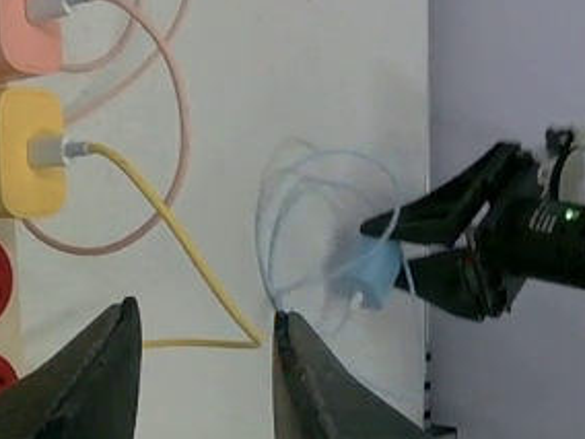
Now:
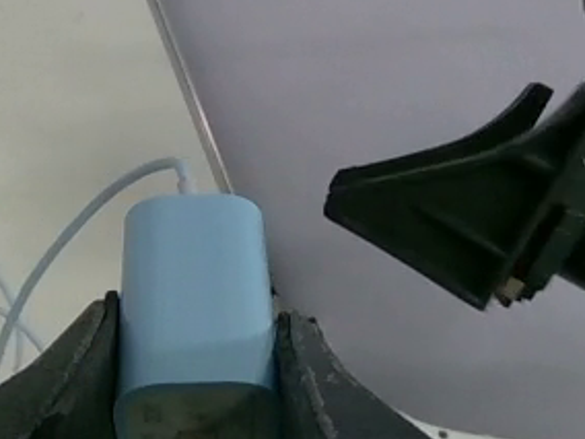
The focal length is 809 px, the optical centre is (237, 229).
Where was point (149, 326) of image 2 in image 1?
moved
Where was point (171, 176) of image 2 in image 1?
hidden
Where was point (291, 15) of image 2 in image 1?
hidden
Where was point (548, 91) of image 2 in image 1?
moved
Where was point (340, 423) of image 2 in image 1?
on the gripper
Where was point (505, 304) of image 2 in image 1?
moved
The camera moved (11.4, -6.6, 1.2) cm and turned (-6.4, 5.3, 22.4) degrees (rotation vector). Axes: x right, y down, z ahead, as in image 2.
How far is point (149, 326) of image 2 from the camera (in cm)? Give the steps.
Same point in image 1: it moved, so can't triangulate
Estimated depth ≈ 13.1 cm
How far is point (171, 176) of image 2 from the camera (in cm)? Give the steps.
Same point in image 1: hidden, so can't triangulate
Estimated depth ≈ 72.7 cm
